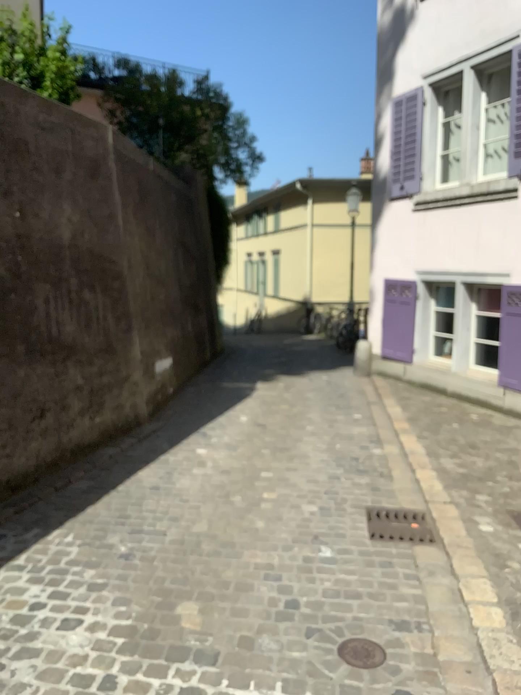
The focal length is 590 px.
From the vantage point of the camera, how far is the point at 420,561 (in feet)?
9.77

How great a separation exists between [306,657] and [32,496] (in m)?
2.21

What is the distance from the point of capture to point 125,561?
290cm

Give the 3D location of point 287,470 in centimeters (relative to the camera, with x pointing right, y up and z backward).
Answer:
(20, -94, -447)

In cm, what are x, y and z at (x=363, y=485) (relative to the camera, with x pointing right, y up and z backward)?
(72, -99, -414)

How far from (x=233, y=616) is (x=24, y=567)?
1.09 m

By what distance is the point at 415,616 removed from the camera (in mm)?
2492

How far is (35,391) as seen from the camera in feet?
13.2

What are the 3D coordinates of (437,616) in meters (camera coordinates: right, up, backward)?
(0.74, -1.15, -2.50)

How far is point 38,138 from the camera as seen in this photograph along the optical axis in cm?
431

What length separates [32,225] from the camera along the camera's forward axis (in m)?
4.16

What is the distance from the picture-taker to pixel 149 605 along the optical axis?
251cm

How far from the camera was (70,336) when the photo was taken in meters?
4.51

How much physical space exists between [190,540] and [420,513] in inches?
56.5

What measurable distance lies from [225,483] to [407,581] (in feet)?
5.35

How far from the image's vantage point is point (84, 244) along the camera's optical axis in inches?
188

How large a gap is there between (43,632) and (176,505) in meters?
1.39
